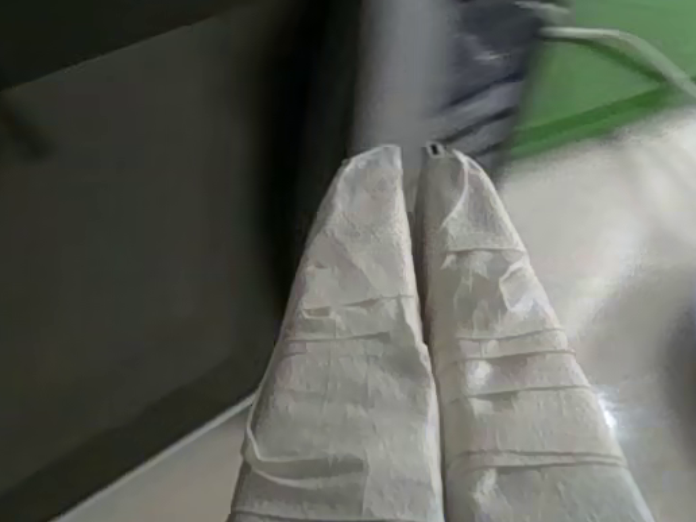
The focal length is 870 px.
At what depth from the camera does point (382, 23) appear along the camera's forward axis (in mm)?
255

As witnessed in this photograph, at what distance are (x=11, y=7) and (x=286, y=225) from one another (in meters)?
0.160

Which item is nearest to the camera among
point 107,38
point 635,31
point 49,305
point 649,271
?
point 107,38

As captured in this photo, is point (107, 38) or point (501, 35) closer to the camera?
point (107, 38)

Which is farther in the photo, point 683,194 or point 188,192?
point 683,194

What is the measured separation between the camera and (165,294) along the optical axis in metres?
0.315

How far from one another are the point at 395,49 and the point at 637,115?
1.362 feet

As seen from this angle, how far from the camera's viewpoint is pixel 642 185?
1.959ft

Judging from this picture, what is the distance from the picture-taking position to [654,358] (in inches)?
19.77

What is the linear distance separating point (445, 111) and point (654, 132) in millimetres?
385

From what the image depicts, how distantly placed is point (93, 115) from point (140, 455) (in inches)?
8.35

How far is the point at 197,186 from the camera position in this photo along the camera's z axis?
0.281 meters

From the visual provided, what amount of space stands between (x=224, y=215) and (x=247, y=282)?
0.167 ft

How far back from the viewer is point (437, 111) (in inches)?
11.73

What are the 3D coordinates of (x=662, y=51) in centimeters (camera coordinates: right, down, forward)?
(24.1, -16.1, 66.8)

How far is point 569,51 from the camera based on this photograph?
65.5 cm

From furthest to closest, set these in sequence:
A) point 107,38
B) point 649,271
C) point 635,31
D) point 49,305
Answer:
point 635,31, point 649,271, point 49,305, point 107,38

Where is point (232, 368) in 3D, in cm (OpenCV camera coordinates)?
(-5.3, 4.9, 39.5)

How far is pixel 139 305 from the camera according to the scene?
1.008 ft

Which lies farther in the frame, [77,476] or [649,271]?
[649,271]

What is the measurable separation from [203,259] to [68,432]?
90 mm

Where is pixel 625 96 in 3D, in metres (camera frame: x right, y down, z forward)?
(0.198, -0.118, 0.623)

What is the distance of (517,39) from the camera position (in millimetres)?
314
